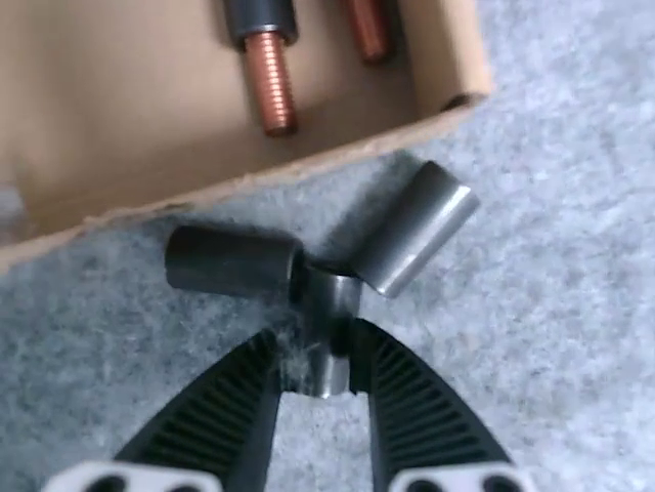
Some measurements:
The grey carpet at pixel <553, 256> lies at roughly twelve centimetres from the camera.
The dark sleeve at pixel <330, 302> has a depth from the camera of eleven centimetres.
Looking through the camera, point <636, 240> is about twelve centimetres away.
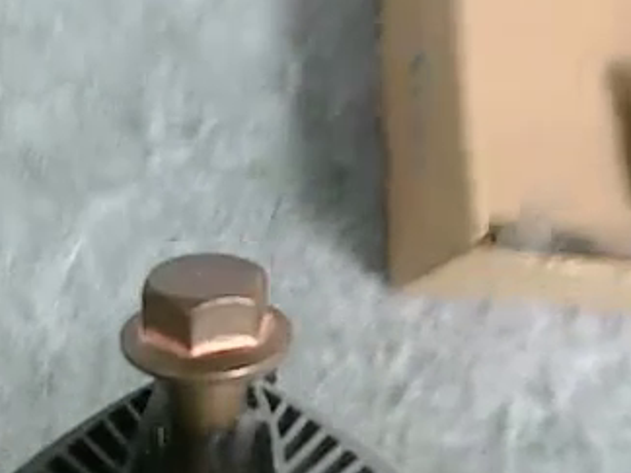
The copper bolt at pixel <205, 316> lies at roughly ten centimetres from the camera.
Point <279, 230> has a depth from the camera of twenty-six centimetres.
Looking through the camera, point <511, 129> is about twenty-nine centimetres away.
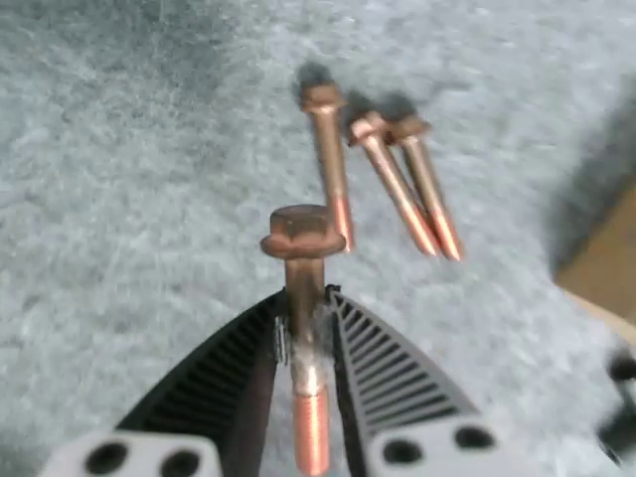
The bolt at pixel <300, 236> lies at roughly eleven centimetres from the camera.
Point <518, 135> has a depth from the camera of twenty-two centimetres.
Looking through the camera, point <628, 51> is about twenty-two centimetres away.
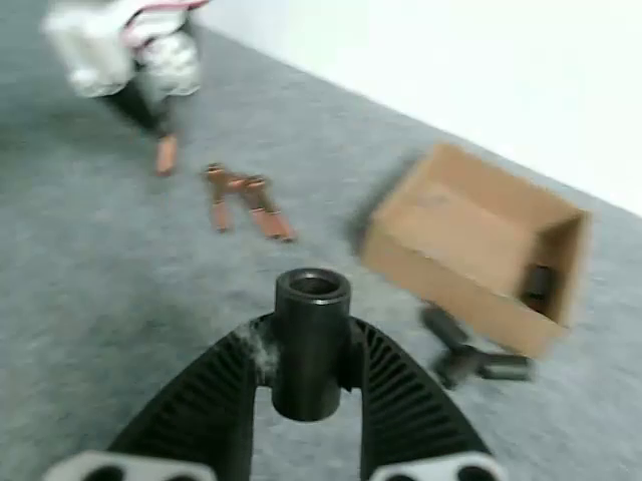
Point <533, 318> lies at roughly thirty-two centimetres from the camera.
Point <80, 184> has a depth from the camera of thirty-seven centimetres.
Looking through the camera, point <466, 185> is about forty-six centimetres away.
